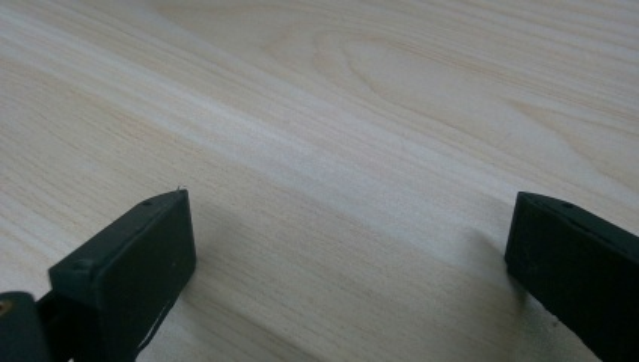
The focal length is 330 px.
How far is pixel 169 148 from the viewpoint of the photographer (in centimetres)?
11.5

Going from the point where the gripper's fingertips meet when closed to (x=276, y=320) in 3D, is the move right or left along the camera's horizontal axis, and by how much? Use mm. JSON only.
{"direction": "left", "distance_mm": 20}

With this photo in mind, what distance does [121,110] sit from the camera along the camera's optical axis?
0.123 metres

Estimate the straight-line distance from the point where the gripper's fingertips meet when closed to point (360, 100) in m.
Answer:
0.040

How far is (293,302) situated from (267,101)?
0.239 ft

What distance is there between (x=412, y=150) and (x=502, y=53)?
65 mm

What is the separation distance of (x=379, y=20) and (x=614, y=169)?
0.347 feet

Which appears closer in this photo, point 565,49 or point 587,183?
point 587,183

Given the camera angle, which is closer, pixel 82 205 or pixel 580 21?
pixel 82 205

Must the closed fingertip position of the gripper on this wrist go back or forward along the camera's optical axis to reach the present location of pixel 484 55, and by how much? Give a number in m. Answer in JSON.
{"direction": "forward", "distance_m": 0.023}

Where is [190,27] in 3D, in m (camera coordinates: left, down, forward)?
(0.057, -0.067, 0.144)

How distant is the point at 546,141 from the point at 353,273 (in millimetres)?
85

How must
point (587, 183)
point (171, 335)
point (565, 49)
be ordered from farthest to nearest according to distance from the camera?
1. point (565, 49)
2. point (587, 183)
3. point (171, 335)

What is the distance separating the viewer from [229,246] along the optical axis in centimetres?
9.9

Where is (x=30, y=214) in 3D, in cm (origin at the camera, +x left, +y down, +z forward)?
(9.2, 1.1, 10.4)

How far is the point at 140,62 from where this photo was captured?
0.441ft

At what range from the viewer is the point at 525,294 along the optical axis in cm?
9.2

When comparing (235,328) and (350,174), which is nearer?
(235,328)

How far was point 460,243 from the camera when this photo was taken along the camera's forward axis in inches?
3.90

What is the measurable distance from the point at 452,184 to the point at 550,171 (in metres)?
0.035

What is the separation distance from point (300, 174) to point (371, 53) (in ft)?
0.208

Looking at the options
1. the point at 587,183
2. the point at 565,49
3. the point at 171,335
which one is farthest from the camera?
the point at 565,49

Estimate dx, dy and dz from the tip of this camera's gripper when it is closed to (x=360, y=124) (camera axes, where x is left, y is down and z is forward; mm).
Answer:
(-6, -27, 7)

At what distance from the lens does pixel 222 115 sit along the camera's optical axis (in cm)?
12.2

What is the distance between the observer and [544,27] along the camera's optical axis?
0.468 ft

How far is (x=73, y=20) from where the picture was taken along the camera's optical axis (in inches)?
5.76

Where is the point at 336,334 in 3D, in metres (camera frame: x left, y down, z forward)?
(-0.005, 0.041, 0.088)
